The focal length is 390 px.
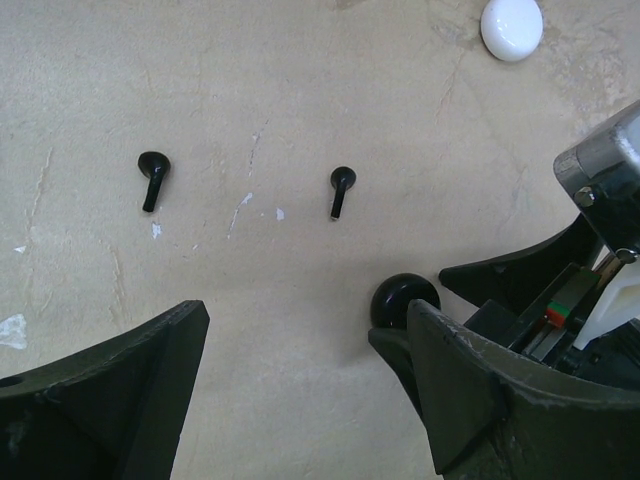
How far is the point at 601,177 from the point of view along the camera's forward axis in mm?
110

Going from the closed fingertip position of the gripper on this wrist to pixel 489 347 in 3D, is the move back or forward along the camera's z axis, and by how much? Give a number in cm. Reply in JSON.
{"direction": "back", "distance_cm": 5.3}

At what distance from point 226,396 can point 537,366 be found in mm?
191

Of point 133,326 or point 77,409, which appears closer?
point 77,409

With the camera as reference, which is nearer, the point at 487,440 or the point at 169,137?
the point at 487,440

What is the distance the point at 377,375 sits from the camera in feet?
0.866

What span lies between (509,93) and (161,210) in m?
0.269

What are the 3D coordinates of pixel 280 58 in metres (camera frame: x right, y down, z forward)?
(-0.027, -0.114, 0.239)

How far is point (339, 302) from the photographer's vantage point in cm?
25.4

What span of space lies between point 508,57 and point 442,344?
0.269m

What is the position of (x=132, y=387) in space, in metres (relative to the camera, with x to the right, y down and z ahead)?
(-0.045, 0.034, 0.091)

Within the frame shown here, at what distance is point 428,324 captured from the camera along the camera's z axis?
0.389ft

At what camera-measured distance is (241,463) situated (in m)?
0.233

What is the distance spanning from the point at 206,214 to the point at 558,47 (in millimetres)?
314

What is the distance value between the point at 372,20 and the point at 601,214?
20.8cm

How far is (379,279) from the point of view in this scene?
0.865 feet

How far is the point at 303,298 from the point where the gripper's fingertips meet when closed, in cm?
9.8

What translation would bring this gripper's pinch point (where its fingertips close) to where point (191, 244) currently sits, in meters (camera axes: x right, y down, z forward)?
(-0.068, -0.024, 0.074)

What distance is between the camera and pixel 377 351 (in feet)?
0.790

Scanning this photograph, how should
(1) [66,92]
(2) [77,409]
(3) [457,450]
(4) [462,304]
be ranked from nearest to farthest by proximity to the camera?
(2) [77,409], (3) [457,450], (1) [66,92], (4) [462,304]

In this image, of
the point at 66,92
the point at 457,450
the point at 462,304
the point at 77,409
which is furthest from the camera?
the point at 462,304

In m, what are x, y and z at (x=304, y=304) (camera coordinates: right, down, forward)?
(-0.013, 0.038, 0.246)

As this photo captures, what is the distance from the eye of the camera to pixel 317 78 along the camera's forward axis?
247 mm

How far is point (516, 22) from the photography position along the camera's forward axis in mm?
278

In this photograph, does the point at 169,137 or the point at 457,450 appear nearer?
the point at 457,450

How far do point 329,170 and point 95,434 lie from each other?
20.0 centimetres

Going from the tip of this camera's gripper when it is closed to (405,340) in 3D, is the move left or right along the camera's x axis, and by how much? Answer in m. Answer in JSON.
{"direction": "right", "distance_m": 0.051}
